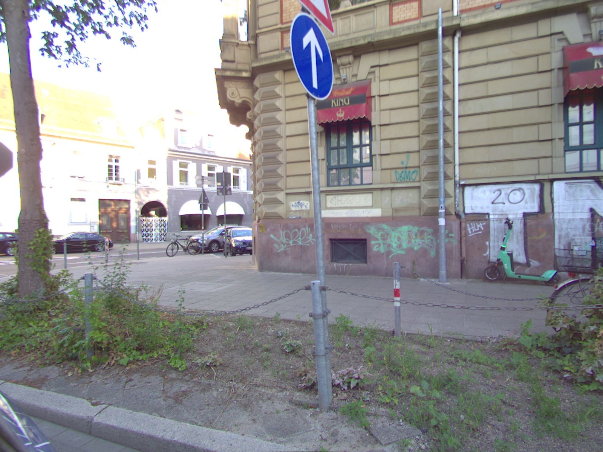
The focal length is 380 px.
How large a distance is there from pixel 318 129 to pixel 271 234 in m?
6.65

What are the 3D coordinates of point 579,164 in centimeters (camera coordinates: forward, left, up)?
(688, -518, 111)

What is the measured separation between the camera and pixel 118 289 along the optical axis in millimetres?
7970

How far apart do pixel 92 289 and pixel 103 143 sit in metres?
26.4

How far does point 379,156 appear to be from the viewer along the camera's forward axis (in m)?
8.27

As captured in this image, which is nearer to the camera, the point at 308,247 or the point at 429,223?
the point at 429,223

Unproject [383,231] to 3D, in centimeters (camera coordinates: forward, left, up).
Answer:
(813, -179, -13)

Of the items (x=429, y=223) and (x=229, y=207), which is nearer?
(x=429, y=223)

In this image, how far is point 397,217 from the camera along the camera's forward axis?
26.4 feet

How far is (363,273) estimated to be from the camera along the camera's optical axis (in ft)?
27.3

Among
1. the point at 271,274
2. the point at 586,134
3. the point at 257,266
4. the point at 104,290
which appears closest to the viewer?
the point at 586,134

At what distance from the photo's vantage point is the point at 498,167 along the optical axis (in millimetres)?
7349

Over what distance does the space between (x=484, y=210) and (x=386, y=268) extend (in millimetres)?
2267

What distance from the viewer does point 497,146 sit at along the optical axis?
733 centimetres

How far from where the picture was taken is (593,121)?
676cm

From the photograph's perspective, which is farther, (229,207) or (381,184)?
(229,207)

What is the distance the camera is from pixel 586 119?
22.5 feet

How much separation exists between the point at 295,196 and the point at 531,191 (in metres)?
5.02

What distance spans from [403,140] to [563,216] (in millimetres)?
3352

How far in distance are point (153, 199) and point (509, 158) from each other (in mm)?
31847

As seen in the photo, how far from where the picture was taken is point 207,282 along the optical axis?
838cm

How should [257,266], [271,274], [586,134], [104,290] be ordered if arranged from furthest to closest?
[257,266] → [271,274] → [104,290] → [586,134]

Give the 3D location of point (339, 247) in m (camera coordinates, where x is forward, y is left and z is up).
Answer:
(8.78, -0.90, -0.49)
